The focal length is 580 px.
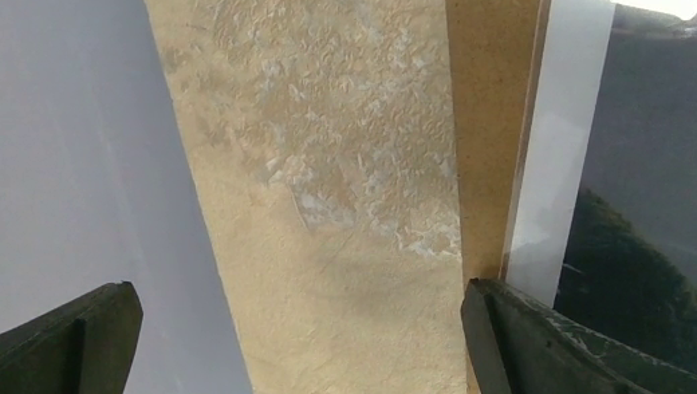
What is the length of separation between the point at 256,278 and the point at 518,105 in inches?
4.64

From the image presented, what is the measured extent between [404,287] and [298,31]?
8.0 cm

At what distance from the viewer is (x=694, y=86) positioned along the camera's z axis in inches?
4.35

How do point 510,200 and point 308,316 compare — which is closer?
point 510,200

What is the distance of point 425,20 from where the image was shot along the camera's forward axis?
0.140 meters

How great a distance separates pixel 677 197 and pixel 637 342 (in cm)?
3.6

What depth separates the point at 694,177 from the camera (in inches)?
4.55

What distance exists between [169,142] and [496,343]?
14.5 centimetres

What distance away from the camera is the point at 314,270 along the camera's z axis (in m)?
0.191

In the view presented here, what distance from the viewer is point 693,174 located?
116 mm

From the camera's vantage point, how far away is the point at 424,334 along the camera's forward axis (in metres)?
0.172

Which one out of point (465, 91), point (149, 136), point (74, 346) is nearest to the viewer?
point (74, 346)

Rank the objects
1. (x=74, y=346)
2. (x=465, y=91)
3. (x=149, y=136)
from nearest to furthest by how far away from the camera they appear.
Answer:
(x=74, y=346)
(x=465, y=91)
(x=149, y=136)

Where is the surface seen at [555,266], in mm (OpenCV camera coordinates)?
(49, 16, 138)

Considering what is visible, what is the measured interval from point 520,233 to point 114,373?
0.101 meters

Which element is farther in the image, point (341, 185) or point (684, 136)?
point (341, 185)

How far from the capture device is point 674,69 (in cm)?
11.1

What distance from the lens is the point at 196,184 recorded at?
212 mm

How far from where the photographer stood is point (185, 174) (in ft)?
0.724

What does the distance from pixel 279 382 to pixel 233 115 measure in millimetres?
105

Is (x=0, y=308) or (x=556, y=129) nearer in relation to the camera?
(x=556, y=129)

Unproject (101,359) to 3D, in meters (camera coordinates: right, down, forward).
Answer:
(-0.053, 0.035, 0.122)

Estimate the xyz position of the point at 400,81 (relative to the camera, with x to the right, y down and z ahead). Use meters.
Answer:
(0.013, -0.030, 0.149)
